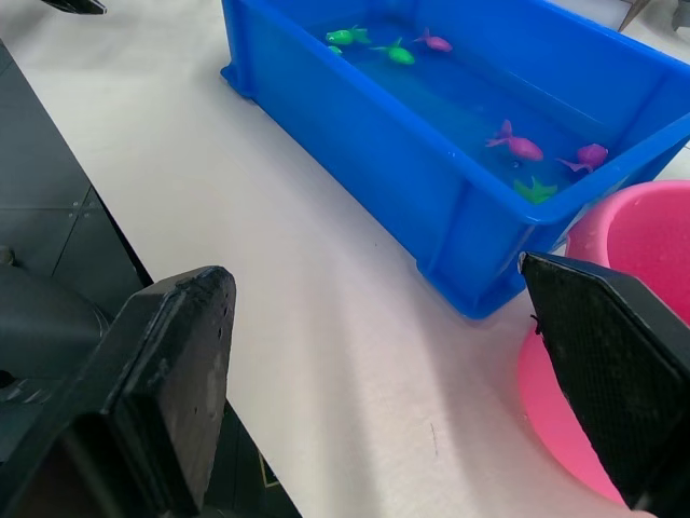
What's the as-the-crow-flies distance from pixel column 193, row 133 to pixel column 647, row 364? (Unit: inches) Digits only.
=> 12.4
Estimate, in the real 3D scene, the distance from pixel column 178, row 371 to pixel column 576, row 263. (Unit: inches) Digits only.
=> 3.0
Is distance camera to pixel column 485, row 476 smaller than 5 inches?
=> no
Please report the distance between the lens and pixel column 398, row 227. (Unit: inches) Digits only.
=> 9.9
